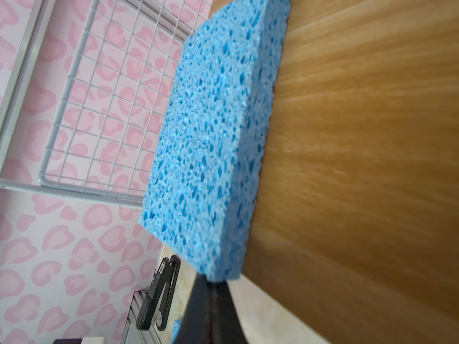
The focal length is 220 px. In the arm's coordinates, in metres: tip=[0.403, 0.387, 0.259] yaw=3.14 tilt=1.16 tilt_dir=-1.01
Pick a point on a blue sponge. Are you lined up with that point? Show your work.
Blue sponge: at (215, 131)
Where the gripper would land, going straight down: (212, 274)
Offset right in the image ≈ 0.022 m
Offset up in the image ≈ 0.052 m
Image right, in the arm's axes = (cos(yaw), sin(yaw)) = (cos(3.14), sin(3.14)) = (-1.000, 0.002)
Image up, in the arm's axes = (-sin(yaw), cos(yaw)) = (-0.002, -1.000)
Move = offset right × image right + offset up × image up = 0.022 × (-1.000, 0.002) + 0.052 × (-0.002, -1.000) = (-0.022, -0.052) m
Goal = tip + move = (0.403, 0.387) + (-0.022, -0.052) = (0.381, 0.335) m
Distance to move = √((-0.022)² + (-0.052)²) = 0.056 m
Lined up (within 0.02 m)? 0.056 ≥ 0.02, so no
